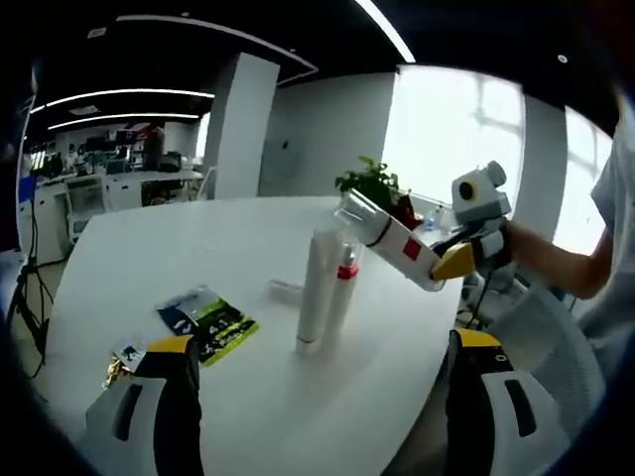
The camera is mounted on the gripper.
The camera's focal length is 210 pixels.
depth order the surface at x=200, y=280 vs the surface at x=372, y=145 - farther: the surface at x=372, y=145
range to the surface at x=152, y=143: 2.48 metres
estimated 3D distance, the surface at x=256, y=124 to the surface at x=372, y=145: 1.69 metres
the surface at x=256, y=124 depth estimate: 2.66 metres
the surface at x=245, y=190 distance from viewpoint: 2.97 metres
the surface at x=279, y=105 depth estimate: 3.28 metres
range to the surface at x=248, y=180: 2.95 metres
